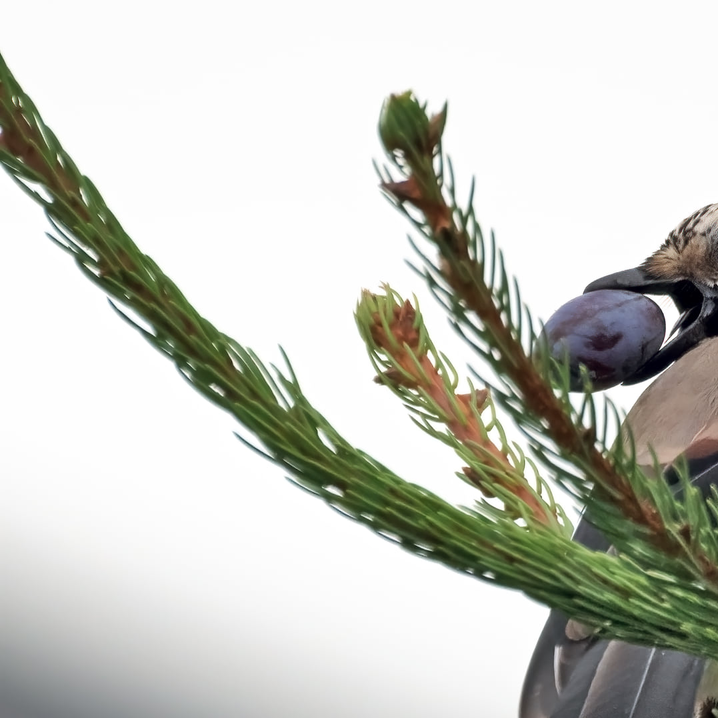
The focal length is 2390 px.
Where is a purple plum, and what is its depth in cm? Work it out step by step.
Location: (607, 335)
Edge pixels: (547, 341), (665, 327)
Span in pixels = √((665 - 547)² + (341 - 327)²) = 119 px
Real span ≈ 3.6 cm
Distance from the camera = focal length × real span / span in pixels = 2390 × 3.6 / 119 = 72.3 cm
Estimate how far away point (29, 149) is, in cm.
49.4
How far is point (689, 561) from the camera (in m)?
0.50
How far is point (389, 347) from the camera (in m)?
0.62
